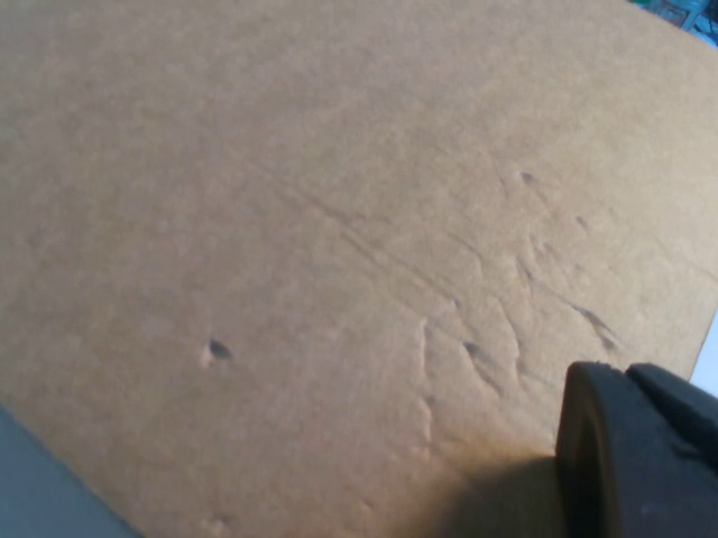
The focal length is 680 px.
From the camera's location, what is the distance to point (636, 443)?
0.088 metres

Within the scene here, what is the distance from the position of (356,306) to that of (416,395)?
0.064 feet

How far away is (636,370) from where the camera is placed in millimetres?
108

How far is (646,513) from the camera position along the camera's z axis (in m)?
0.071

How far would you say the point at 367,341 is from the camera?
0.119 m

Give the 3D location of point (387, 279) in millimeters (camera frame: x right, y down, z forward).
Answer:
(7, 0, 128)

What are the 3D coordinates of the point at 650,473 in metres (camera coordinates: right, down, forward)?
(0.035, 0.023, 0.080)

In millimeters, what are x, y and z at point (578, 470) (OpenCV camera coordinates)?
(35, 29, 105)

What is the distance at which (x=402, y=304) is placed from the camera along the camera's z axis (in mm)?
126

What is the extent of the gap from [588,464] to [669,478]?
19mm

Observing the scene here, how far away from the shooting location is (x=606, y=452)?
0.086 meters

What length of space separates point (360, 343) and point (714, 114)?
140 millimetres

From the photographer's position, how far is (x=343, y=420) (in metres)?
0.109

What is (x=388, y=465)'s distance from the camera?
106 mm

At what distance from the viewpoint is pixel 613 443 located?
0.087 m

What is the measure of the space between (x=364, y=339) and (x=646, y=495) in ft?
0.180
